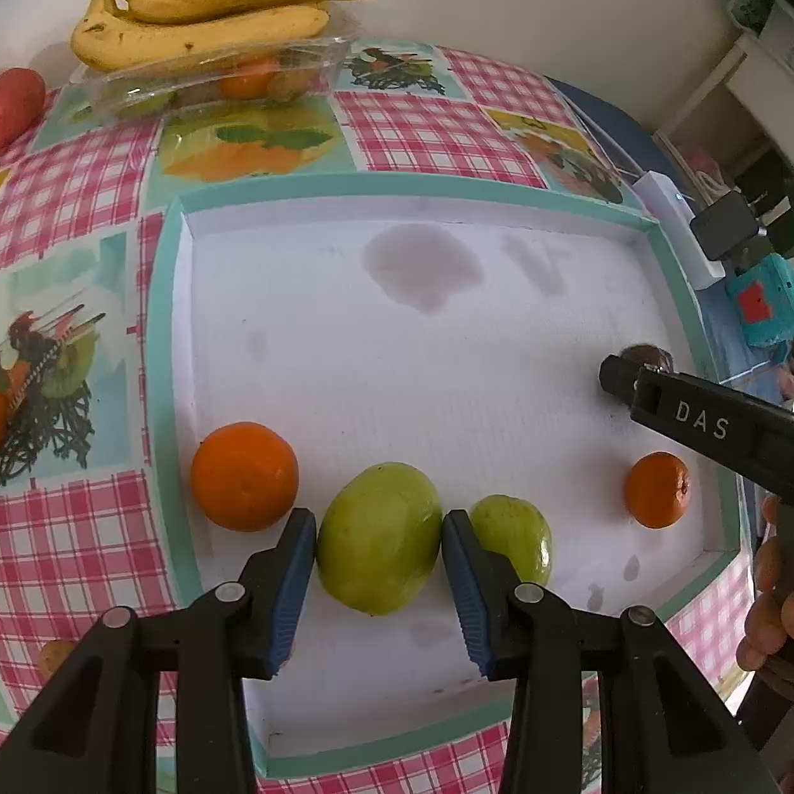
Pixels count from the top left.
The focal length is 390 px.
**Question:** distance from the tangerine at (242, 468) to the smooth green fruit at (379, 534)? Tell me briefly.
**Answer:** Straight line: 1.8 inches.

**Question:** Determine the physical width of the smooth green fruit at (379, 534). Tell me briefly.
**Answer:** Something like 1.4 inches.

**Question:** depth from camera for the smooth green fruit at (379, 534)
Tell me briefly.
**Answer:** The smooth green fruit at (379, 534) sits about 4.2 inches away.

